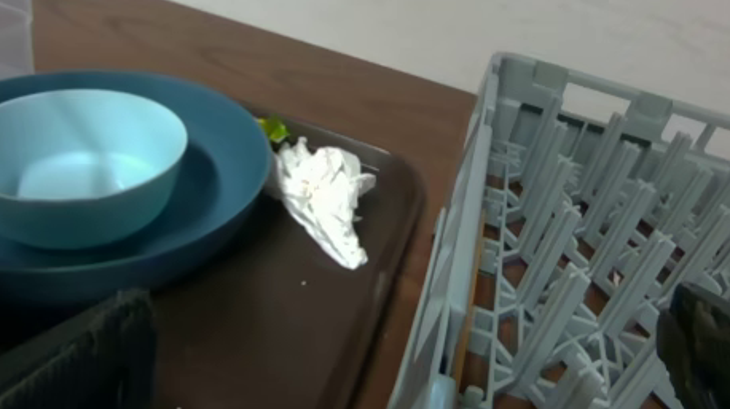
[request] Where does the pale mint bowl seen at (77, 150) sit, left or right, with respect to the gripper?
[reply] left
[request] tcp to the pale mint bowl seen at (77, 150) along the approach axis, how far
[centimeters] Leave out the unit.
[reply] 23.9
